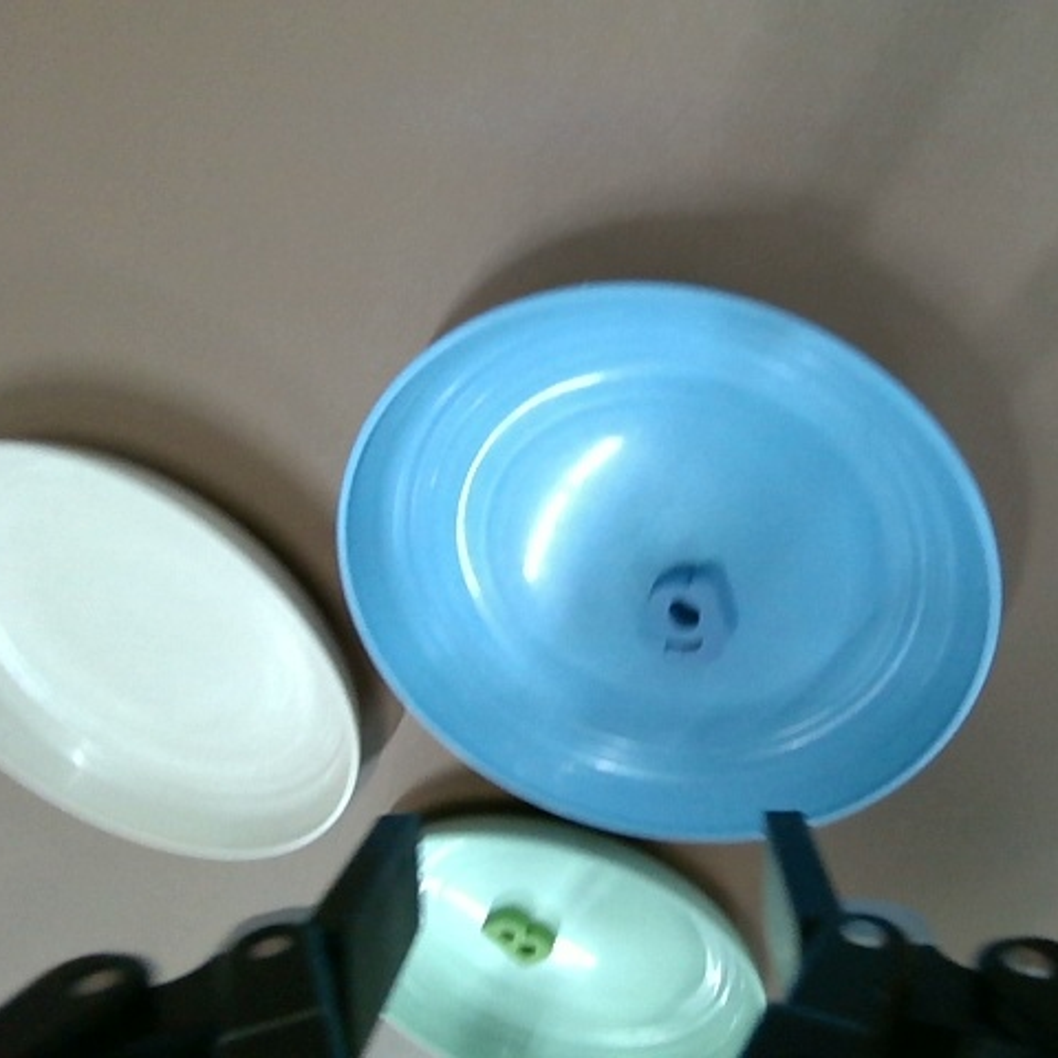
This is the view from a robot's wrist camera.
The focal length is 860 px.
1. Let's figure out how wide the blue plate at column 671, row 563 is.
19.3 centimeters
